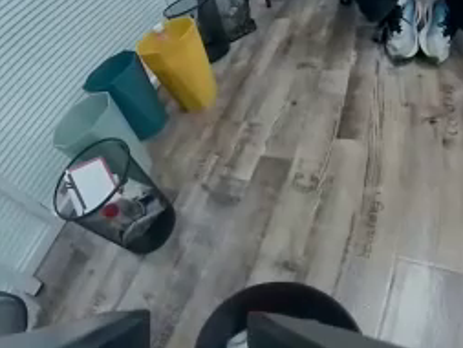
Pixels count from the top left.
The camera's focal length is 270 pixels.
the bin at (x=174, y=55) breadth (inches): 6.6
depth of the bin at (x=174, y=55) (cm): 80.0
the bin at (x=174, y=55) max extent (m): 0.308
